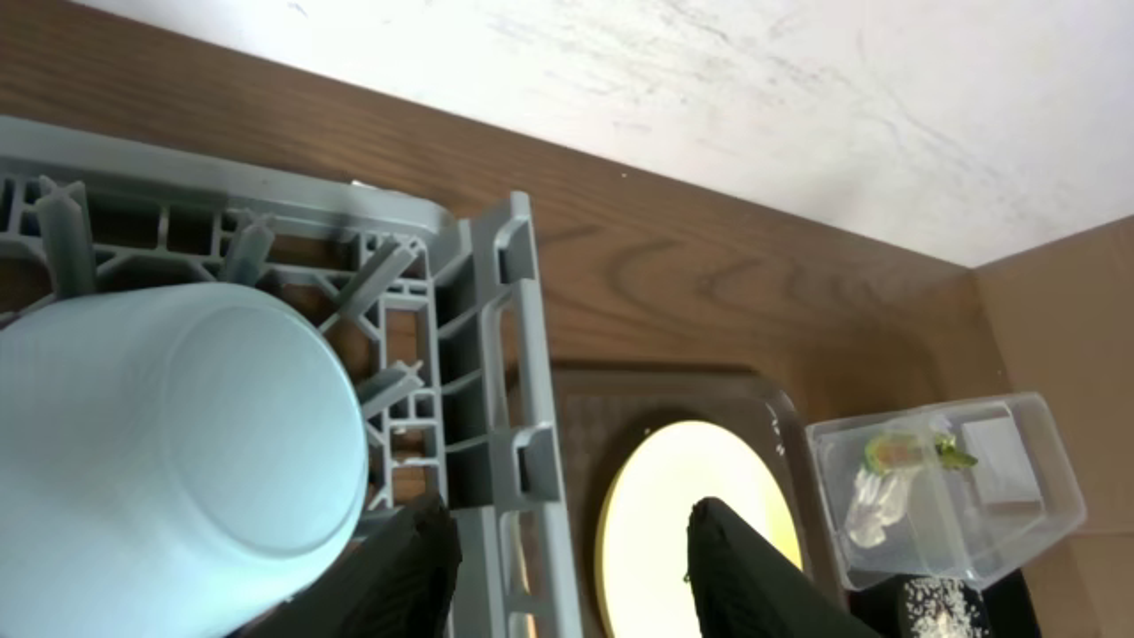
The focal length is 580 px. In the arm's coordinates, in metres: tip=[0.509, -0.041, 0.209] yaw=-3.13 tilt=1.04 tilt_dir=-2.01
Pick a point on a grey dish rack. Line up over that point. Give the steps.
Grey dish rack: at (128, 213)
Where the gripper would land: (283, 558)
Offset right in the picture ≈ -0.093 m
Offset up in the picture ≈ 0.136 m
Picture right, in the arm's axes = (cos(yaw), sin(yaw)) = (cos(-3.13), sin(-3.13)) = (-1.000, -0.012)
Picture up, in the arm's axes = (-sin(yaw), cos(yaw)) = (0.012, -1.000)
Move = offset right × picture right + offset up × picture up = -0.093 × (-1.000, -0.012) + 0.136 × (0.012, -1.000) = (0.095, -0.135) m
New position = tip + move = (0.509, -0.041) + (0.095, -0.135) = (0.604, -0.176) m
Distance to move = √(0.095² + (-0.135)²) = 0.165 m
Already lined up (within 0.02 m)? 0.165 ≥ 0.02, so no
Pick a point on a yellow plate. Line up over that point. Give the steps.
Yellow plate: at (691, 463)
Where the gripper would land: (283, 558)
Offset right in the picture ≈ 0.253 m
Offset up in the picture ≈ 0.069 m
Picture right, in the arm's axes = (cos(yaw), sin(yaw)) = (cos(-3.13), sin(-3.13)) = (-1.000, -0.012)
Picture up, in the arm's axes = (-sin(yaw), cos(yaw)) = (0.012, -1.000)
Move = offset right × picture right + offset up × picture up = 0.253 × (-1.000, -0.012) + 0.069 × (0.012, -1.000) = (-0.252, -0.072) m
New position = tip + move = (0.509, -0.041) + (-0.252, -0.072) = (0.257, -0.113) m
Distance to move = √((-0.252)² + (-0.072)²) = 0.262 m
Already lined up (within 0.02 m)? 0.262 ≥ 0.02, so no
